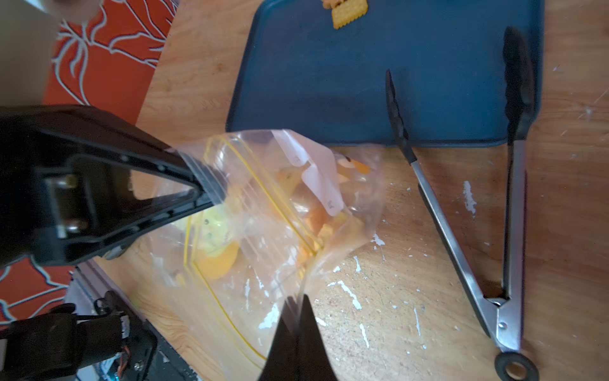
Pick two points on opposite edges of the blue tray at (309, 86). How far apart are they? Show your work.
True span ≈ 39.3 cm
Opposite edges: (239, 73), (540, 73)
Span in the image = 540 - 239 = 301 px
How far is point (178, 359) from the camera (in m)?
0.32
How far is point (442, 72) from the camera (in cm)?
23.0
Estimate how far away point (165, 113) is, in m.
0.51
